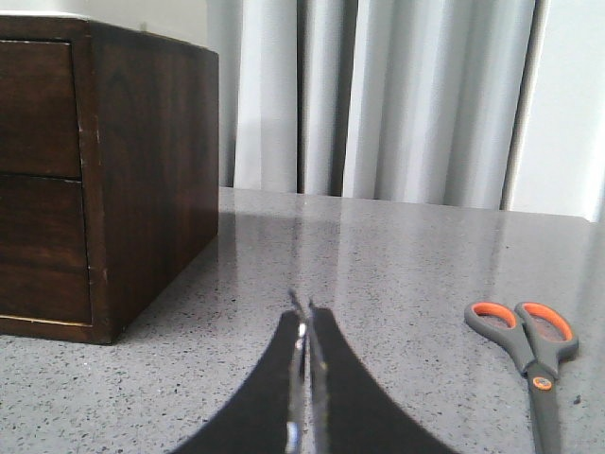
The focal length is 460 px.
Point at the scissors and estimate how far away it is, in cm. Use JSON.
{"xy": [531, 349], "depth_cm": 33.4}
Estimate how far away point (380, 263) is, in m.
0.495
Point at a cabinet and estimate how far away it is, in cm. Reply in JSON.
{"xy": [152, 170], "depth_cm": 35.2}
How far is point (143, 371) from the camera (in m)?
0.293
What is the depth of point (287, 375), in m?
0.083
